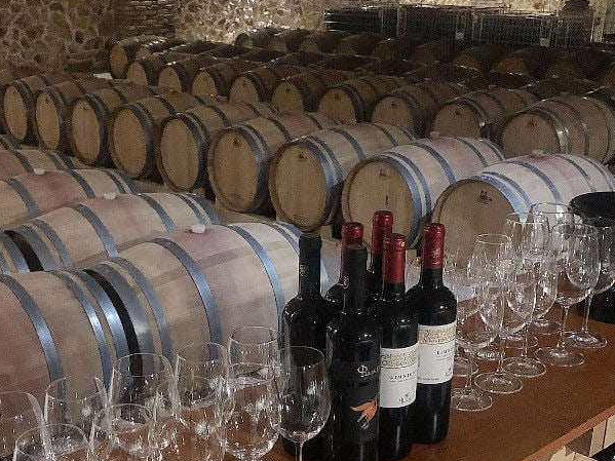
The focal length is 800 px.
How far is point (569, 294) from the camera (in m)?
2.000
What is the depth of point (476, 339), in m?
1.882
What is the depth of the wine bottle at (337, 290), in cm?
150.2
